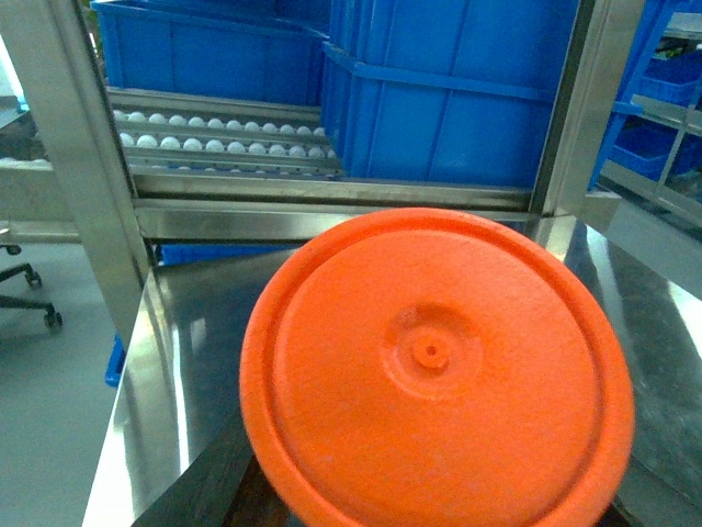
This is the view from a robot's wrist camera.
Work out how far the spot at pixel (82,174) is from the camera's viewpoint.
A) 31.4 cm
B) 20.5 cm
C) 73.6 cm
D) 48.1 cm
D
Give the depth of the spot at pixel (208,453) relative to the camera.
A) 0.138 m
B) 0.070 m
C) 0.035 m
B
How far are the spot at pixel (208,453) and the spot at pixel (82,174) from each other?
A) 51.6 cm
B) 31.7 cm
A
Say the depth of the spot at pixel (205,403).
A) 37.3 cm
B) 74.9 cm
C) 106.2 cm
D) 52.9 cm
A
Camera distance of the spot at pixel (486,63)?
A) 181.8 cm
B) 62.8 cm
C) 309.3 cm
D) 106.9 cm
B
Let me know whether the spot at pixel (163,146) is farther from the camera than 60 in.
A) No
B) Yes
A
